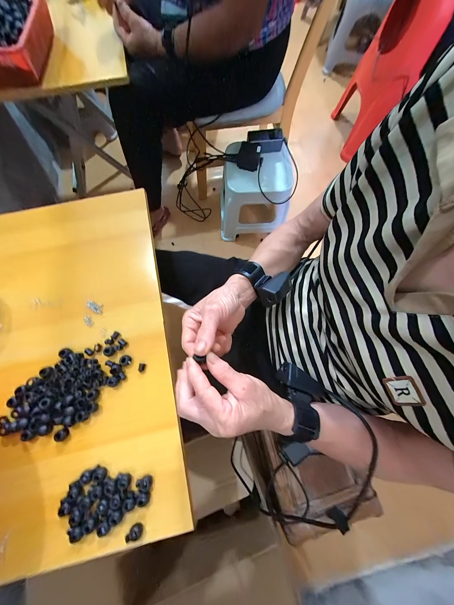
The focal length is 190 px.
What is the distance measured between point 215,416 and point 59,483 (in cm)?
28.2

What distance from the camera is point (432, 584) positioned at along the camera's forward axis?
1.919 feet

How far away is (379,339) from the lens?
7.90 inches

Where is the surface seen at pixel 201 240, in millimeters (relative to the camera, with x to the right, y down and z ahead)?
(-125, -307, 951)

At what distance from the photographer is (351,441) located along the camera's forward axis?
0.771ft

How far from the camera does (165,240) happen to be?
0.933m

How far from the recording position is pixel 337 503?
0.483 meters

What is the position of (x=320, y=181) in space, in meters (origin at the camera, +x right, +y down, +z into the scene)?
(0.628, -0.810, 1.282)

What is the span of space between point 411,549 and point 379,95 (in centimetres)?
183.1

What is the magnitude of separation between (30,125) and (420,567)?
232.9 cm

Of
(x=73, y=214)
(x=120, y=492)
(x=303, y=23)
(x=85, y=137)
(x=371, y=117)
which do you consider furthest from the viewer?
(x=85, y=137)

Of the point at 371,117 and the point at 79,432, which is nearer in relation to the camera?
the point at 79,432

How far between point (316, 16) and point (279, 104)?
0.189 meters

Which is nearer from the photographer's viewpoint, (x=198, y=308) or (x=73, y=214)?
(x=198, y=308)

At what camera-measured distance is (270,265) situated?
0.334 meters

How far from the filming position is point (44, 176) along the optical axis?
98.5cm

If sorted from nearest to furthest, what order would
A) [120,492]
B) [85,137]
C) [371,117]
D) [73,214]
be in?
[120,492]
[73,214]
[371,117]
[85,137]

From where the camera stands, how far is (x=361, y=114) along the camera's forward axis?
3.122 ft

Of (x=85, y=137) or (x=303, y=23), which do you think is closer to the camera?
(x=303, y=23)

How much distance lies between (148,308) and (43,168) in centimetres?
121.9

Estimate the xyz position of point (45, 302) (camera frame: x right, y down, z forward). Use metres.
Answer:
(-0.328, -0.001, 0.346)

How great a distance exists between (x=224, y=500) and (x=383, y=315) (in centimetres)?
56.4

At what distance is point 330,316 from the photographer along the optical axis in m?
0.279
